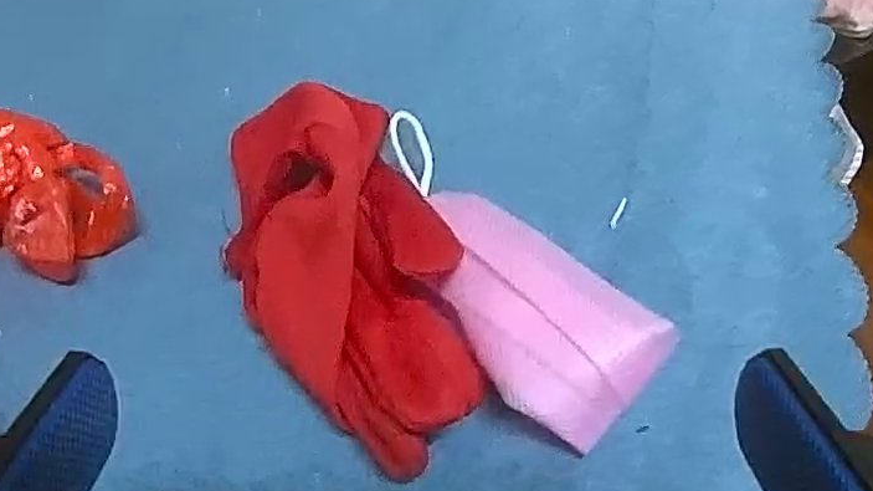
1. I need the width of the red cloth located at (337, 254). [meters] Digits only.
0.060
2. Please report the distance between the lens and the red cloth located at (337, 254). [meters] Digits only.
0.197
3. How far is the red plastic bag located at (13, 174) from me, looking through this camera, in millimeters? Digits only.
241
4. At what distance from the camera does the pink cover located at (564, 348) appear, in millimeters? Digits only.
181
